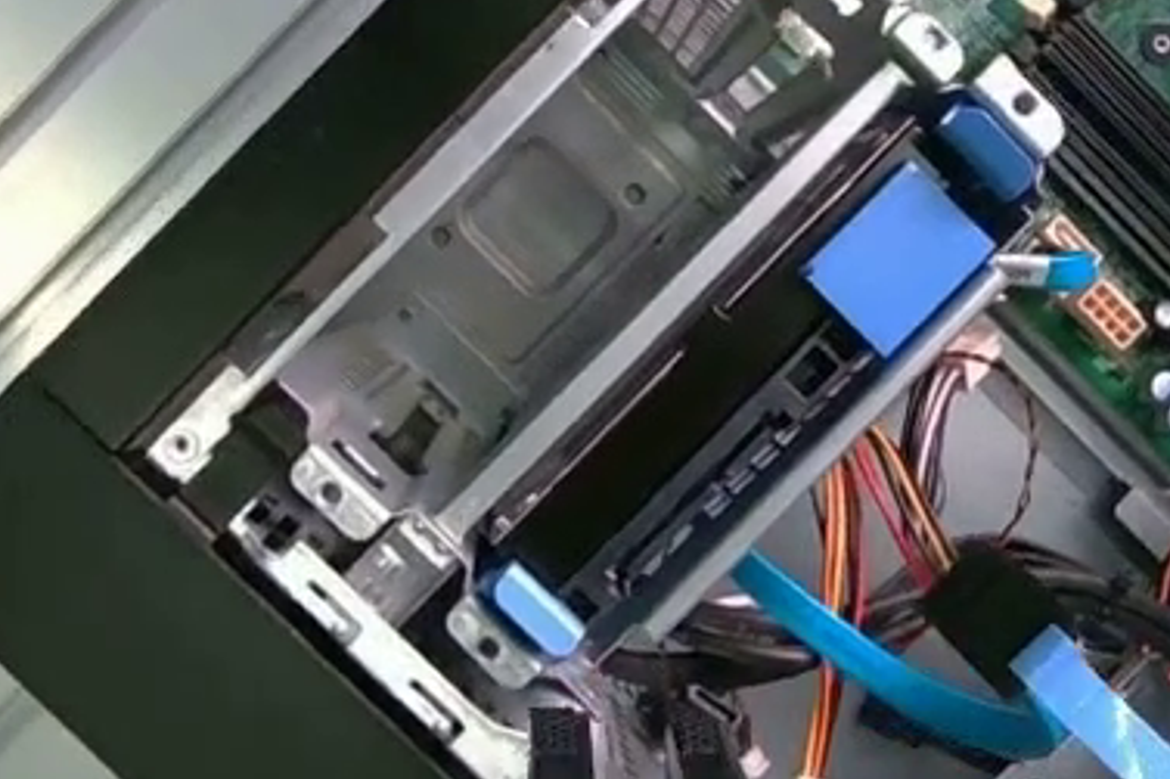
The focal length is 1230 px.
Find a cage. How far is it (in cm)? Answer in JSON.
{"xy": [495, 231], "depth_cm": 35.6}
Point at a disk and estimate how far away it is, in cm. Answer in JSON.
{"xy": [724, 457], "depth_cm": 20.6}
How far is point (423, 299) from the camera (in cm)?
35.5
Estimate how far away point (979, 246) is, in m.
0.20
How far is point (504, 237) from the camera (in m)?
0.36
